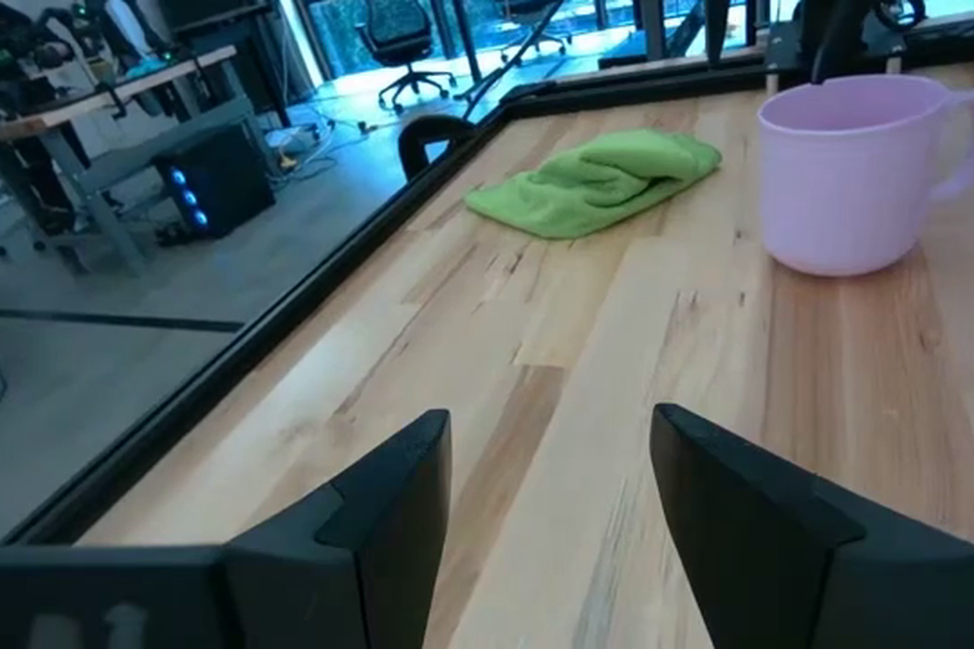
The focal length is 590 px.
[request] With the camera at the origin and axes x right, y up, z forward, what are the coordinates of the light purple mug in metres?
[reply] 0.173, 0.084, 0.280
